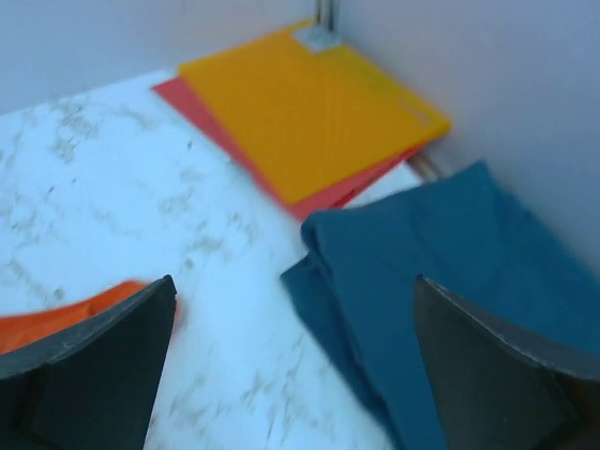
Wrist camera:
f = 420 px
Q: How far is the spot at (497,345) from where the picture was taken? Use a full sentence.
A: The spot at (497,345) sits 8.7 cm from the camera.
Q: distance camera the spot at (537,312)
Use a full sentence.
A: The spot at (537,312) has a depth from the camera of 37.6 cm.
Q: Judging from the image, how far is the spot at (229,113) from the spot at (537,312)? Use a full sentence.
A: The estimated distance from the spot at (537,312) to the spot at (229,113) is 41.0 cm.
